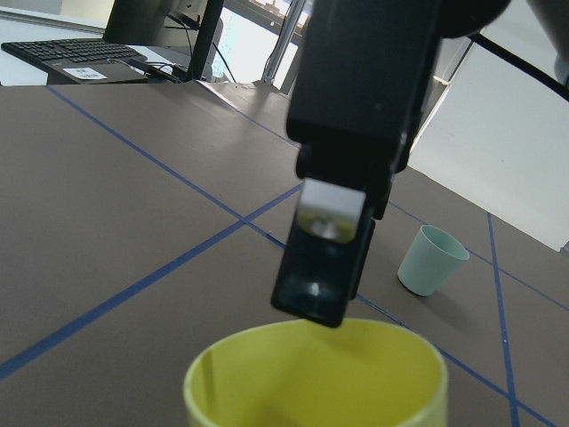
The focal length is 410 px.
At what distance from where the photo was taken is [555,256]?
1105 millimetres

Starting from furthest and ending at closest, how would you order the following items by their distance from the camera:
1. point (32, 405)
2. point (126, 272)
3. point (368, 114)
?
point (126, 272) → point (32, 405) → point (368, 114)

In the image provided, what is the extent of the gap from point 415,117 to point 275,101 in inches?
42.86

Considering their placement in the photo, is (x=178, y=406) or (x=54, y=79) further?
(x=54, y=79)

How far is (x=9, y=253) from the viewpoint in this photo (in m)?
0.359

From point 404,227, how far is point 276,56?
70.3cm

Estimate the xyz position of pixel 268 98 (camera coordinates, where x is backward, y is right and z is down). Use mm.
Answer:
(-1179, -47, -334)

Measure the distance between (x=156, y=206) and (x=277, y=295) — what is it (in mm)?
427

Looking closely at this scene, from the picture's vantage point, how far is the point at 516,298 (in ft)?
2.498

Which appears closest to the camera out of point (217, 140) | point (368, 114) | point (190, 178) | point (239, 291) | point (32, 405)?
point (368, 114)

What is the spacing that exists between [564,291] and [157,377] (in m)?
0.922

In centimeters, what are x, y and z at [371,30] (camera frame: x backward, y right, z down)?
(-9.9, 2.1, -4.4)

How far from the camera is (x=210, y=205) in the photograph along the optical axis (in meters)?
0.569

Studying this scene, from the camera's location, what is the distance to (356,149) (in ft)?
0.334

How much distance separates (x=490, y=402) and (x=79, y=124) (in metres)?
0.649

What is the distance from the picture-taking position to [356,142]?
0.100m

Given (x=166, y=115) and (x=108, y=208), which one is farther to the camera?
(x=166, y=115)

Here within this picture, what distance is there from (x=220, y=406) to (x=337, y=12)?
122mm

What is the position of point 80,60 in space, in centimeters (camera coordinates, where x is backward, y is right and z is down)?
(-103.4, -51.2, -39.0)

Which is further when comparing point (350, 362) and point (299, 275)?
point (350, 362)

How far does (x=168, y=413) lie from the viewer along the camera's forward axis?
30.2 cm

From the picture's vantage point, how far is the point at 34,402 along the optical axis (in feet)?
0.881

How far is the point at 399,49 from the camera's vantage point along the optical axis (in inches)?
3.84
